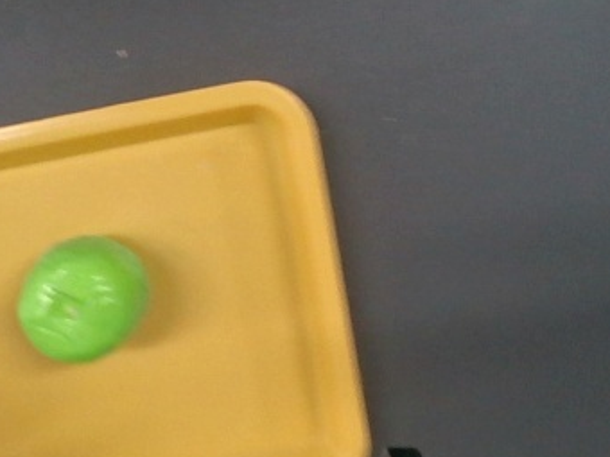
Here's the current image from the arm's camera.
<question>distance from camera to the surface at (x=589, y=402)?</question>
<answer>484 mm</answer>
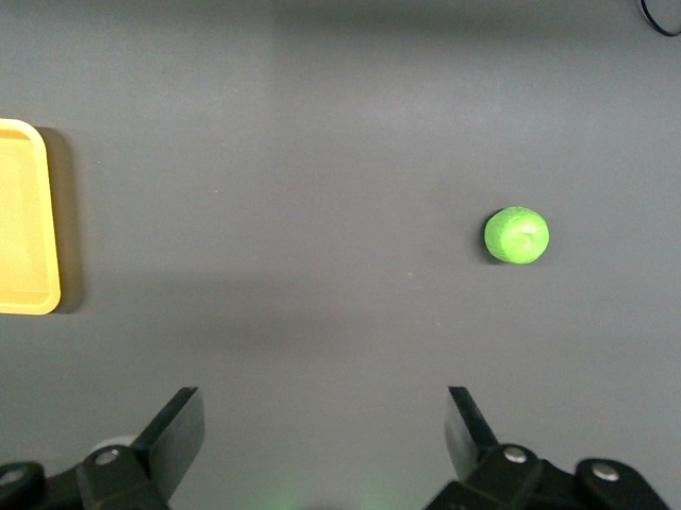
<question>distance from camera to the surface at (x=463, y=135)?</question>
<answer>536 mm</answer>
